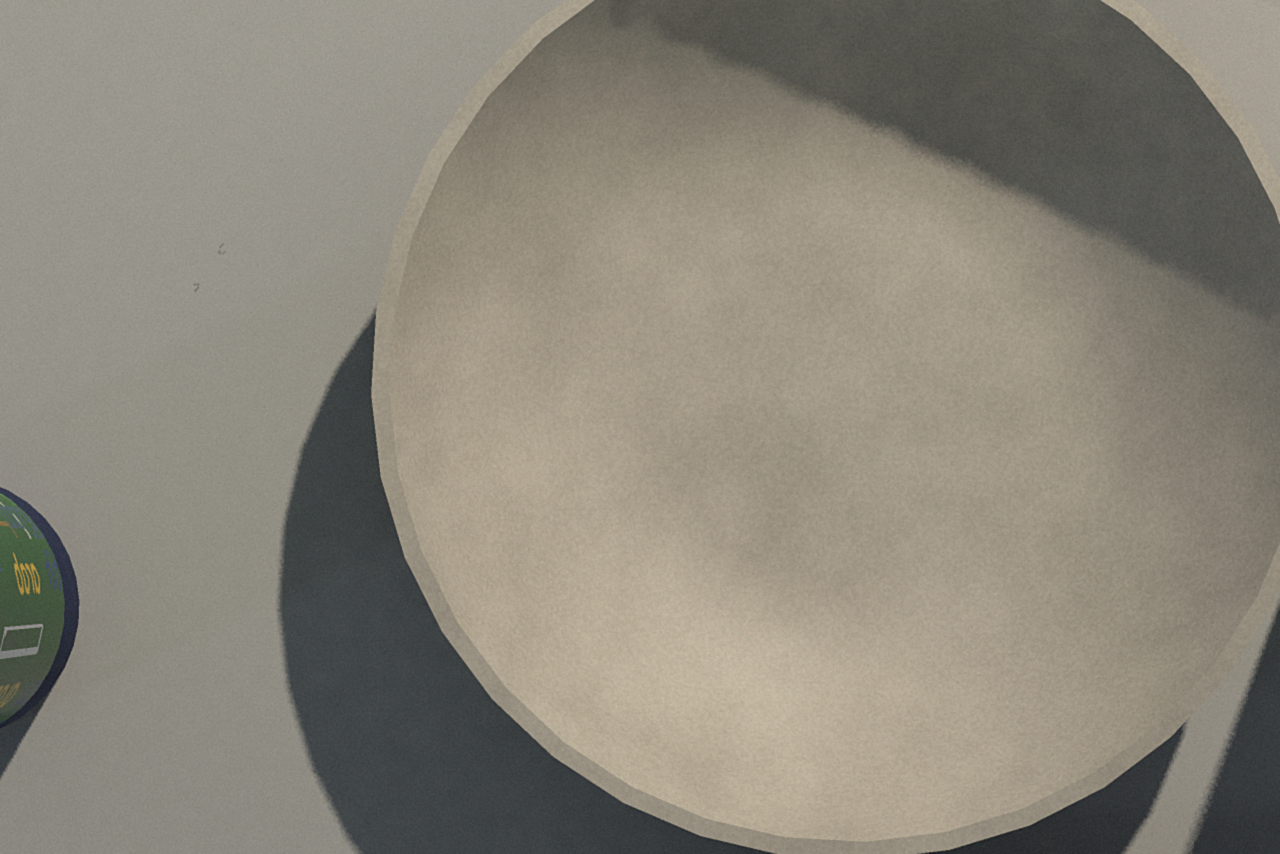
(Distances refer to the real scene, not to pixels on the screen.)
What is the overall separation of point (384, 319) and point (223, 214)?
5.4 centimetres

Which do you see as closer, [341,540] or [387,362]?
[387,362]

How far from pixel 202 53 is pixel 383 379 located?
3.16 inches

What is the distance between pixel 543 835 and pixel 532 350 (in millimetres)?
87

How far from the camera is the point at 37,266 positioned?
1.843 feet

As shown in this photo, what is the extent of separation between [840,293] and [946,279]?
0.02 meters

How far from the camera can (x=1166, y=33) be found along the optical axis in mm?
526

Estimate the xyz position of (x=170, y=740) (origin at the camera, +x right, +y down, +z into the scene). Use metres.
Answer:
(-0.084, 0.056, 0.558)

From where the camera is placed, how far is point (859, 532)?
1.822 feet

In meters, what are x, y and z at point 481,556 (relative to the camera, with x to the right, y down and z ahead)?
(-0.027, 0.022, 0.535)

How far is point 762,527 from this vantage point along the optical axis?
556 millimetres

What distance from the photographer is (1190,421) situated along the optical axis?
54.4 cm

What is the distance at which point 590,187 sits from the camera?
55.0 centimetres

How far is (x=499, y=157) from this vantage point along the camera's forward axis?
53.6 cm

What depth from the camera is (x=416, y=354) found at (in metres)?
0.53

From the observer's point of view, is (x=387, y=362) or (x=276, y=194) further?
(x=276, y=194)

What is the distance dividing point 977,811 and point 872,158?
119 mm

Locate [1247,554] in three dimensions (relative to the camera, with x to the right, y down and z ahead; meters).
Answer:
(0.103, 0.022, 0.528)

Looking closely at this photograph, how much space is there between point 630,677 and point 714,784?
0.082 ft

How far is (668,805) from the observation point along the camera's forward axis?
0.52m
